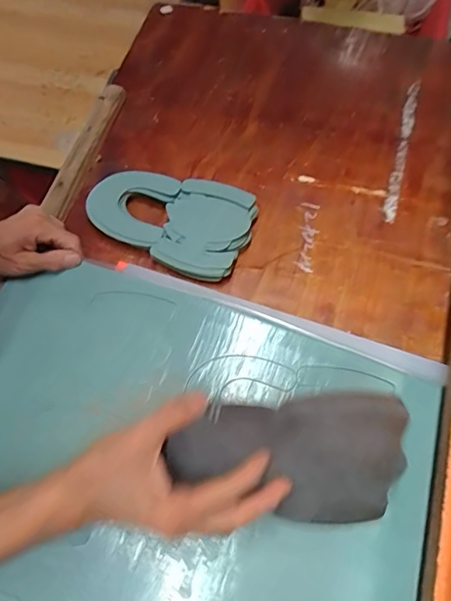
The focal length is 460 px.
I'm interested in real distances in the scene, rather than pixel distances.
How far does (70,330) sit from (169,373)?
0.415ft

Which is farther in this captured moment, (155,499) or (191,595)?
(191,595)

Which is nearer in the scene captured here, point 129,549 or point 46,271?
point 129,549

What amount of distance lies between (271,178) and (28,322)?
350 mm

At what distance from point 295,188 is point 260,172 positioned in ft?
0.172

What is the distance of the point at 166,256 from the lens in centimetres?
54.7

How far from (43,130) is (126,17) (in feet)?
1.165

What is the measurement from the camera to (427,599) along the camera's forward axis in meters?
0.328

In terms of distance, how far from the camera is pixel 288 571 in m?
0.403

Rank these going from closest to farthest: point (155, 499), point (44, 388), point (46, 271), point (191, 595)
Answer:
point (155, 499), point (191, 595), point (44, 388), point (46, 271)

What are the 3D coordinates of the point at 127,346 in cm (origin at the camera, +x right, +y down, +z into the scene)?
(-10.3, 4.8, 47.9)

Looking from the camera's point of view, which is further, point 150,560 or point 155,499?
point 150,560

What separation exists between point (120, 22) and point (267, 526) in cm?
108.4

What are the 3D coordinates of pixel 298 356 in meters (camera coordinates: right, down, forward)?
(0.075, 0.057, 0.470)

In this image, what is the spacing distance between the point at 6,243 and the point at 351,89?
0.520 m

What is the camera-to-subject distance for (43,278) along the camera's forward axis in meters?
0.528

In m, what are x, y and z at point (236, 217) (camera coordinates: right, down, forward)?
(0.014, -0.100, 0.554)

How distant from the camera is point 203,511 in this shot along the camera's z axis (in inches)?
13.06

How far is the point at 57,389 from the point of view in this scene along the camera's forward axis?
18.66 inches

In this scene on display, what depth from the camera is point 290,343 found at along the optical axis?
1.551 ft

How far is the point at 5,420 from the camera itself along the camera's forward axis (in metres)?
0.467

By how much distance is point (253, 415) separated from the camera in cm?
35.6

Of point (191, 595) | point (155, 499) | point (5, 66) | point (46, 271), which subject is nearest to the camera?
point (155, 499)
